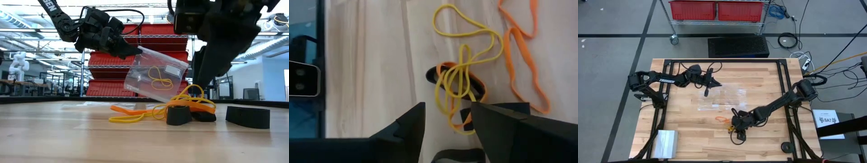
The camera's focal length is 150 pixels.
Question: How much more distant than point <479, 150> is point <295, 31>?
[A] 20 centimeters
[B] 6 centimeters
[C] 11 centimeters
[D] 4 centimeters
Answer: [C]

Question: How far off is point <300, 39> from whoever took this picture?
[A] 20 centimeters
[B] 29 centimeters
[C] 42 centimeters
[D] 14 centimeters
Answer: [A]

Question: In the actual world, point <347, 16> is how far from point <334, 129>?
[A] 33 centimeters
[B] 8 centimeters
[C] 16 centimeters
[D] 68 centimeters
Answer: [C]

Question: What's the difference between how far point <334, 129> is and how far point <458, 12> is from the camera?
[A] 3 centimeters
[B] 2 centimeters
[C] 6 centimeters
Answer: [A]

